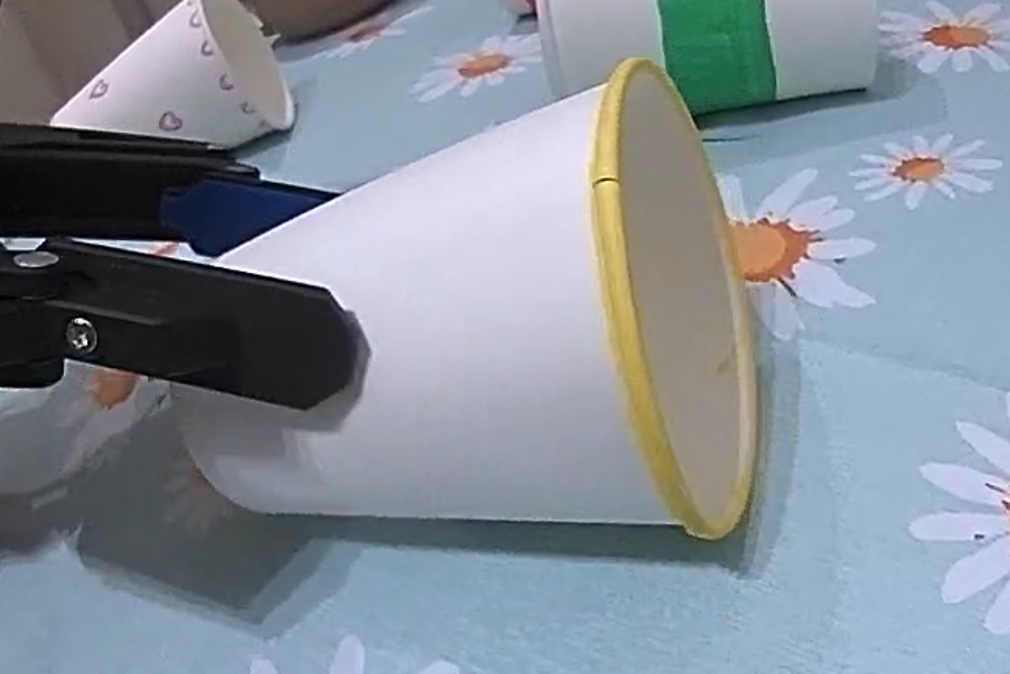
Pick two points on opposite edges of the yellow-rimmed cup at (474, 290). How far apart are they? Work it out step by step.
Physical size: about 6.0 cm
Opposite edges: (462, 518), (484, 131)
Size in the image = sqrt((484 - 462)^2 + (518 - 131)^2) = 388 px
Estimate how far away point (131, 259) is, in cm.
13.1
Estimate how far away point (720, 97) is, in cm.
25.3
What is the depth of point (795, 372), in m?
0.185
